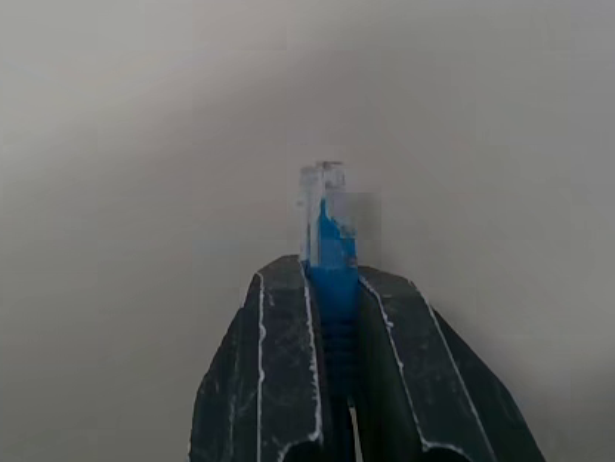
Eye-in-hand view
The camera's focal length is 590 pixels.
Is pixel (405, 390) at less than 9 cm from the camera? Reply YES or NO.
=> YES
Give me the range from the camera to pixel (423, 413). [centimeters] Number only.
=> 6.2
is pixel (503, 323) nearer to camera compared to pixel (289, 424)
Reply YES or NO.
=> NO
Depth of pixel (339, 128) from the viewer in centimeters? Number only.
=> 11.9
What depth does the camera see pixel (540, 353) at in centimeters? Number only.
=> 10.4
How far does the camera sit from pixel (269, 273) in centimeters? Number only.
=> 8.3
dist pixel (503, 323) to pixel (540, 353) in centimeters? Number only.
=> 0.8
